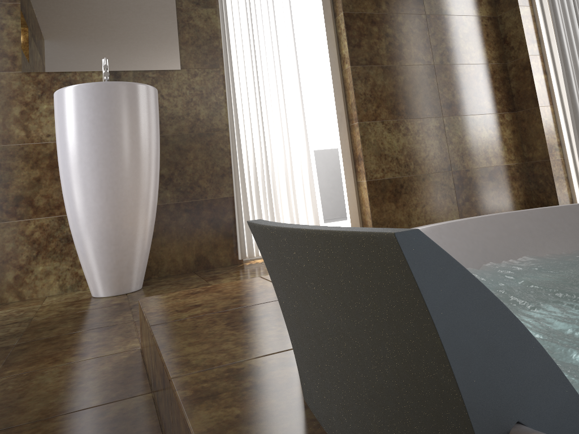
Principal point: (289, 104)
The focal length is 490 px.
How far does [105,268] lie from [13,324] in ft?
1.27

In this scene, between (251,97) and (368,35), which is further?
(368,35)

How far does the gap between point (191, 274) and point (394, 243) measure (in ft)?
7.63

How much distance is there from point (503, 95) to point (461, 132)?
19.0 inches

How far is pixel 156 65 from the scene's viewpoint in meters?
2.63

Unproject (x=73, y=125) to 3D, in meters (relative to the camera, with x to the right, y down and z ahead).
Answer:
(-0.91, 0.09, 2.07)

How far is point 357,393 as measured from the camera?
391 mm

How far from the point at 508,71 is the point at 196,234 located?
8.03ft

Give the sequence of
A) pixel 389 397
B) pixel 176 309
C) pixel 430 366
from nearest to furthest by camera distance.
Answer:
pixel 430 366 → pixel 389 397 → pixel 176 309

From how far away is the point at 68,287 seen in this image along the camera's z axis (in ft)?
7.50

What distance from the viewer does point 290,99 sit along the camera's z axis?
2836 mm

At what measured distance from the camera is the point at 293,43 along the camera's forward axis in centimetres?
290

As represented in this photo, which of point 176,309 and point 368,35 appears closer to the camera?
point 176,309

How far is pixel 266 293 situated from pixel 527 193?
2760 millimetres

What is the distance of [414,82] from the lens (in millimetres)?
3203

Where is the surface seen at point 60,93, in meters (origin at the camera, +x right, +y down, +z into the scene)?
(-1.00, -0.05, 2.12)

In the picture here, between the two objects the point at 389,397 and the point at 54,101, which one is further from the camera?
the point at 54,101

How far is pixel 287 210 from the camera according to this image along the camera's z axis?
8.80 ft

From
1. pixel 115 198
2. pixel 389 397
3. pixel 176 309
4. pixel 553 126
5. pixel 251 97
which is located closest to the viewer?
pixel 389 397

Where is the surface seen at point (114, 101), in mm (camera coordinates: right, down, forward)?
(-749, -14, 2093)

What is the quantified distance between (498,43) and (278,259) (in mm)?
3462

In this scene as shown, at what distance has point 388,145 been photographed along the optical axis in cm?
304

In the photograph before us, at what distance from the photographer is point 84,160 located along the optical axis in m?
2.04
